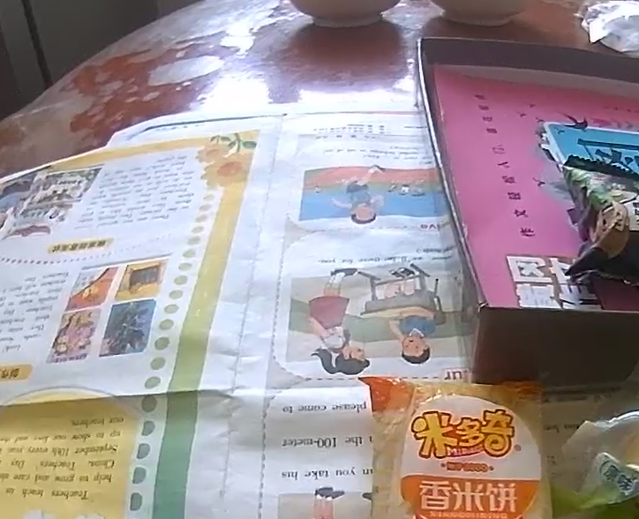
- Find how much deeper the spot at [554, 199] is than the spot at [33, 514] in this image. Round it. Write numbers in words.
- Eight centimetres
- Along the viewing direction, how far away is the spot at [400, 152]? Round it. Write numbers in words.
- Twenty-nine centimetres
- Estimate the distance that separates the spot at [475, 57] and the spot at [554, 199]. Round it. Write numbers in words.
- Thirteen centimetres
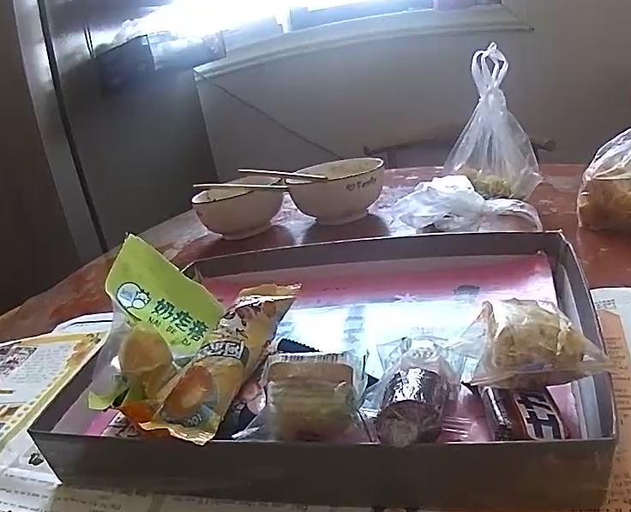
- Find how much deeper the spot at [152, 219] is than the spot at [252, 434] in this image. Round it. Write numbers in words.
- Ninety-six centimetres
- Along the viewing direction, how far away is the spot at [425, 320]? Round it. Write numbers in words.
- Thirty-four centimetres
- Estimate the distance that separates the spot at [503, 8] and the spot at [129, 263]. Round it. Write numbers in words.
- One hundred thirty-one centimetres
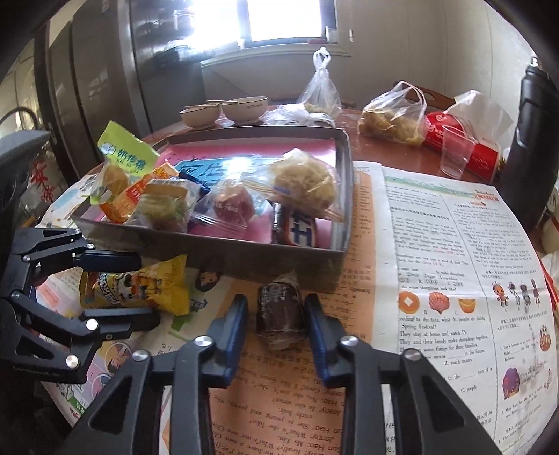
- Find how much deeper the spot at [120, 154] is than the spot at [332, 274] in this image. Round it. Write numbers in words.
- Four centimetres
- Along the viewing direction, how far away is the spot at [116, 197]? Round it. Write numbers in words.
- Seventeen centimetres
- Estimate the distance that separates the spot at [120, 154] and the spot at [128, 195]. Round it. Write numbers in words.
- Five centimetres
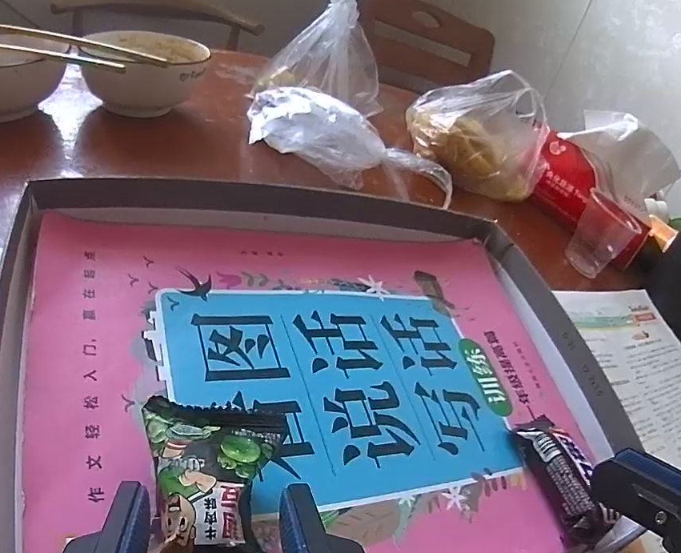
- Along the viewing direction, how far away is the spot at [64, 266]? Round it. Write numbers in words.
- Twenty-one centimetres
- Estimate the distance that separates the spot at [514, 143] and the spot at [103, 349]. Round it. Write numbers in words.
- Forty-five centimetres
